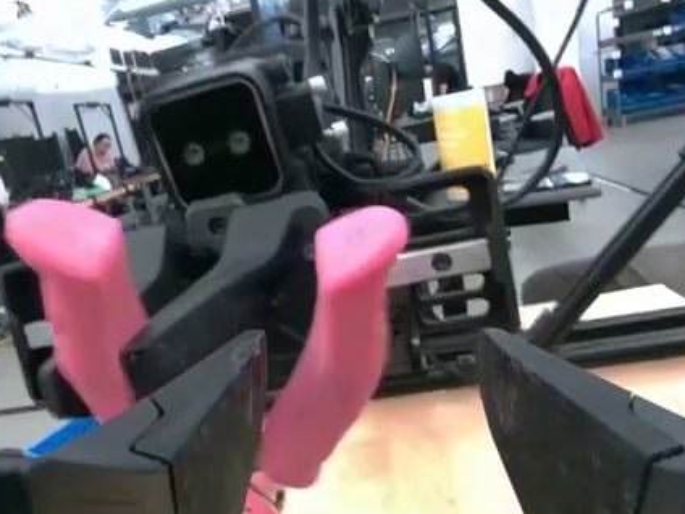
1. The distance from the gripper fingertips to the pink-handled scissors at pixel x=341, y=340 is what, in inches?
The fingertips are 0.6 in from the pink-handled scissors at pixel x=341, y=340.
